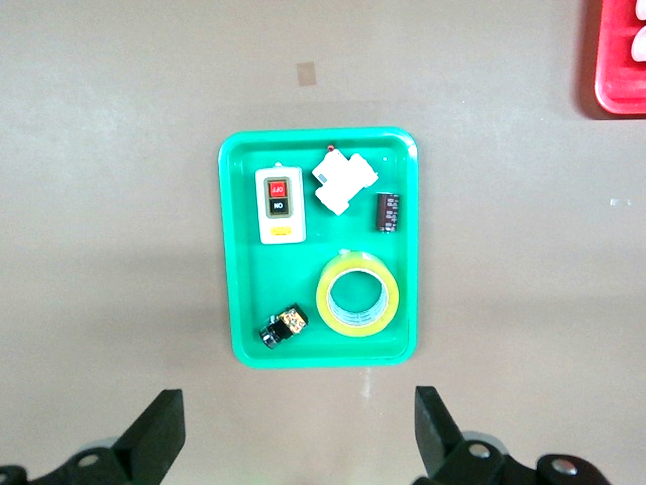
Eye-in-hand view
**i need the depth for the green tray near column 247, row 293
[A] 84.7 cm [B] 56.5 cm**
[B] 56.5 cm

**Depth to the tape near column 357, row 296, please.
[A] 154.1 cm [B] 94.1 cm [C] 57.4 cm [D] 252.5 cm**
[C] 57.4 cm

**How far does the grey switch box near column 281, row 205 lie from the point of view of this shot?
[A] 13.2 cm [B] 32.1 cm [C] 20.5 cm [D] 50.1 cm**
[D] 50.1 cm

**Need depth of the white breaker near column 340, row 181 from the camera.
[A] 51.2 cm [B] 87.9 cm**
[A] 51.2 cm

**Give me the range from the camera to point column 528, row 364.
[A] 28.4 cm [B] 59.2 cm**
[B] 59.2 cm

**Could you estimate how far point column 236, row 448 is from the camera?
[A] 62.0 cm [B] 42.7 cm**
[A] 62.0 cm

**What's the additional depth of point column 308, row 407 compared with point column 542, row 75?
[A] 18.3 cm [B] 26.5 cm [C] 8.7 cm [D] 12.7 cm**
[C] 8.7 cm

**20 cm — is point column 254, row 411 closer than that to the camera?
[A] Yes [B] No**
[B] No

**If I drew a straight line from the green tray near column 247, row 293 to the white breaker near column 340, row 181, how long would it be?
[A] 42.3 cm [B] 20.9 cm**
[B] 20.9 cm

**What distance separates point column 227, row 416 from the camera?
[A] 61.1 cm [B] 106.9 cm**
[A] 61.1 cm

